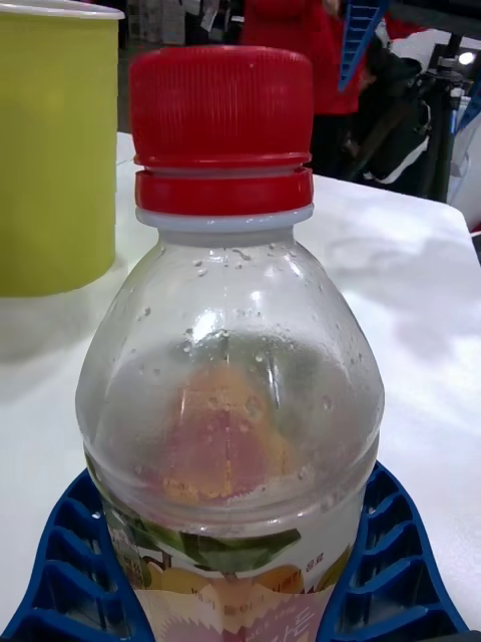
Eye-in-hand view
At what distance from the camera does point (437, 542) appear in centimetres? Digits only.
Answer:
24.1
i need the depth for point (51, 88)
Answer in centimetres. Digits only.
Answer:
28.1
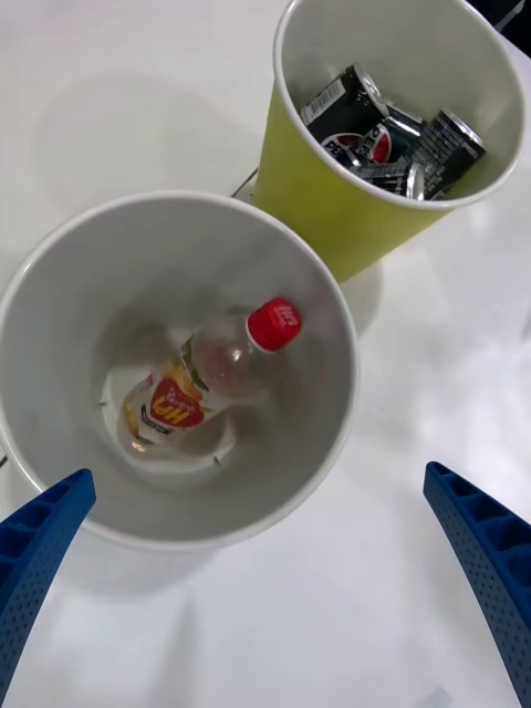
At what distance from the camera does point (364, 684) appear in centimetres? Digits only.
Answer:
44.1
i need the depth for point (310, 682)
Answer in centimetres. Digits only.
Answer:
43.1
